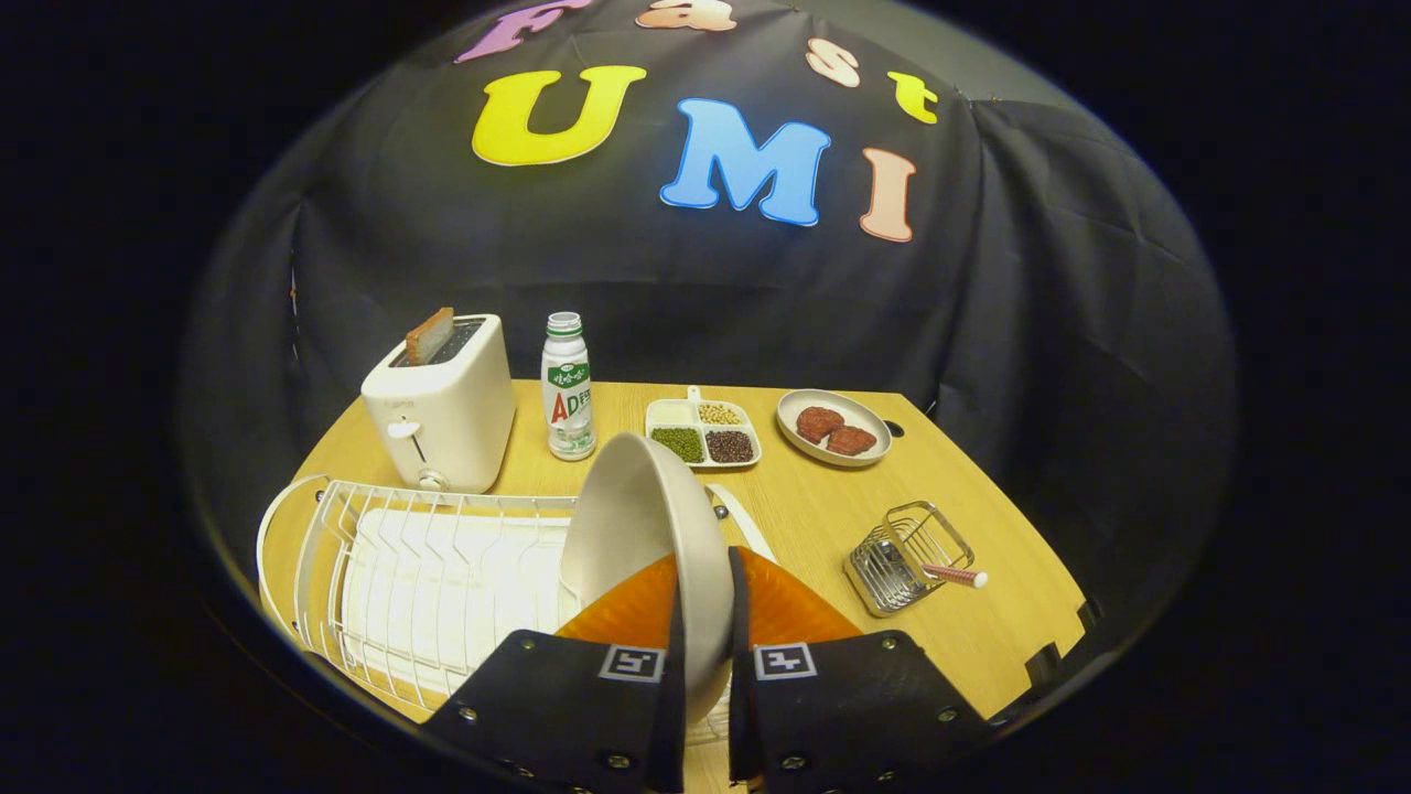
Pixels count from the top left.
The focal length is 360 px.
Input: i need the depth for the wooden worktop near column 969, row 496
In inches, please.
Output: 16.9 in or so.
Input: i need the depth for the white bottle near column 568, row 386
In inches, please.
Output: 13.5 in or so.
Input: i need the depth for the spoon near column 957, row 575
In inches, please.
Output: 7.9 in or so.
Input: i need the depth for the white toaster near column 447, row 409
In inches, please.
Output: 9.9 in or so.
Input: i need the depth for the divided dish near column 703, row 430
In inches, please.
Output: 19.3 in or so.
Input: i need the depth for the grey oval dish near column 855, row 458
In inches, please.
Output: 18.2 in or so.
